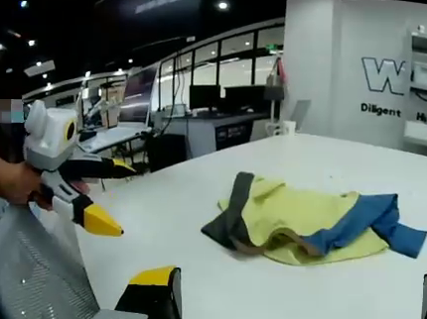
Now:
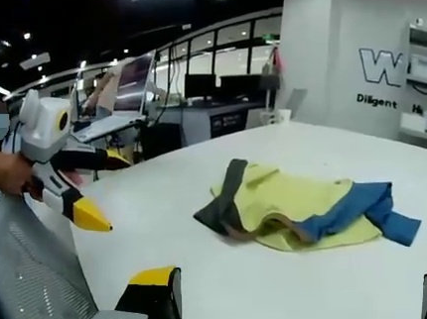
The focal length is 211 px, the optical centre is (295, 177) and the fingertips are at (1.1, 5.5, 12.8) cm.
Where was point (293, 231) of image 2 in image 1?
[301, 245]
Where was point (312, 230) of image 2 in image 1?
[319, 244]
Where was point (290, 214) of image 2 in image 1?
[297, 228]
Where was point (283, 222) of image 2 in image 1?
[290, 236]
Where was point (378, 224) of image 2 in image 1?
[385, 236]
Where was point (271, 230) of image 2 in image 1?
[279, 244]
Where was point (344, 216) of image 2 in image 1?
[350, 229]
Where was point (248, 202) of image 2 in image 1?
[256, 217]
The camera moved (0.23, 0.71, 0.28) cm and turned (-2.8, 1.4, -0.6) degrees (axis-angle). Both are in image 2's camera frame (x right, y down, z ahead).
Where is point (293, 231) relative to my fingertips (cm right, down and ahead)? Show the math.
Match in image 1: (301, 245)
Lens distortion: small
Without the rotation = (301, 245) rotated by (2.8, -1.4, 0.6) degrees = (295, 234)
Disparity in y = 234 - 231 = 3 px, too small to triangulate
Estimated depth: about 29.3 cm
Right of the camera: about -0.3 cm
Down from the camera: about 7.7 cm
Offset = (right, down, depth) - fingertips = (-0.3, 7.7, 29.3) - (1.1, 5.5, 12.8) = (-1.4, 2.2, 16.5) cm
Is that point where the fingertips would close? no
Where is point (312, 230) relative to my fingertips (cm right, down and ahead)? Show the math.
Match in image 1: (319, 244)
Lens distortion: small
Without the rotation = (319, 244) rotated by (2.8, -1.4, 0.6) degrees = (313, 233)
Disparity in y = 233 - 230 = 3 px, too small to triangulate
Estimated depth: about 29.3 cm
Right of the camera: about 2.4 cm
Down from the camera: about 7.7 cm
Offset = (right, down, depth) - fingertips = (2.4, 7.7, 29.3) - (1.1, 5.5, 12.8) = (1.3, 2.2, 16.5) cm
Is that point where the fingertips would close? no
